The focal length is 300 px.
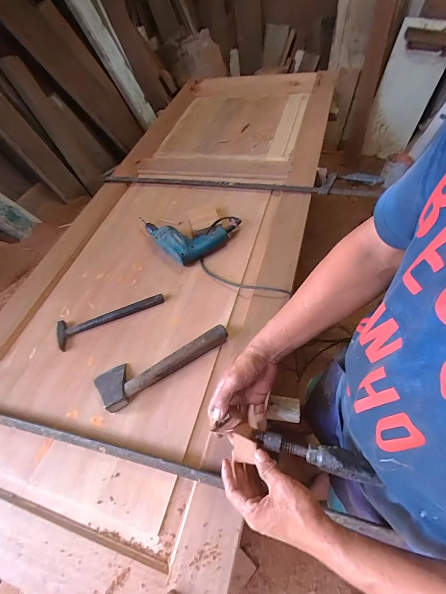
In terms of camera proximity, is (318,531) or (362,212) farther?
(362,212)

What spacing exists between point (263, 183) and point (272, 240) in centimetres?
27.1

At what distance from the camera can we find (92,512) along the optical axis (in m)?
0.56

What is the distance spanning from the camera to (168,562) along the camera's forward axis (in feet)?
1.66

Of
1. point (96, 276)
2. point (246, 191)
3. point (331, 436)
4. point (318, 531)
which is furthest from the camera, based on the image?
point (246, 191)

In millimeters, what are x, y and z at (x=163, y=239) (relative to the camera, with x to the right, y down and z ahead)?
(-176, -171, 895)

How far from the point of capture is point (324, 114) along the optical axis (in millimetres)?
1345

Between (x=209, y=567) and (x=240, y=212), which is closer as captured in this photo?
(x=209, y=567)

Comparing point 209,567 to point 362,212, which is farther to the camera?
point 362,212

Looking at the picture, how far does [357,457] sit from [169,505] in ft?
1.14

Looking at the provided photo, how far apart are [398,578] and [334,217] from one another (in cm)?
93.1

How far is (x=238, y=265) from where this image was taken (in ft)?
2.92

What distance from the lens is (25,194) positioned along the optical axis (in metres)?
1.48

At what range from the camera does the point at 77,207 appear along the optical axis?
1641mm

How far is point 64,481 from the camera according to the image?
599 millimetres

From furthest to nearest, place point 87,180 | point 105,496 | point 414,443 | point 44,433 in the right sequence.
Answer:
point 87,180 → point 44,433 → point 105,496 → point 414,443

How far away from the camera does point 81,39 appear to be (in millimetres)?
1503

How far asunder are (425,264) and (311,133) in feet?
3.99

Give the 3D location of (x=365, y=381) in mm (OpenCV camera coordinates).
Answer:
(170, 101, 362)

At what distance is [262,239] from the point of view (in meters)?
0.93

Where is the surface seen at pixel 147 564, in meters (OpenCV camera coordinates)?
(-0.125, 0.443, 0.502)

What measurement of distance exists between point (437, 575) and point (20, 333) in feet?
3.11

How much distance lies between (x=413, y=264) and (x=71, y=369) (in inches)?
29.44
